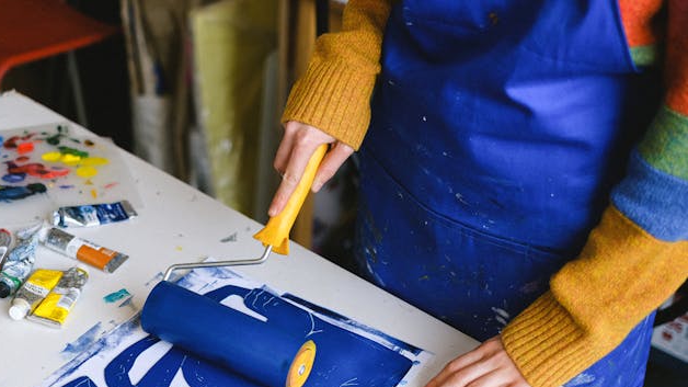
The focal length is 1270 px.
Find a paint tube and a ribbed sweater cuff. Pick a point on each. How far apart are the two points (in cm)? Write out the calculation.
Paint tube: pixel (82, 250), depth ≈ 164.1 cm
Ribbed sweater cuff: pixel (548, 344), depth ≈ 142.8 cm
Offset in the image plane ≈ 56.6 cm
Depth offset = 164.1 − 142.8 = 21.3 cm
Total distance = √(offset in the image plane² + depth offset²) = √(56.6² + 21.3²) = 60.5 cm
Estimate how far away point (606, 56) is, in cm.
140.3
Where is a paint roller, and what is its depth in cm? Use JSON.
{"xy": [234, 325], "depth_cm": 146.3}
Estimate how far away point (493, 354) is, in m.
1.451
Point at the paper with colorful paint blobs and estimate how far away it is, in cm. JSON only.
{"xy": [33, 174], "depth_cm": 179.9}
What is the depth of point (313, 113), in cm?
159.5
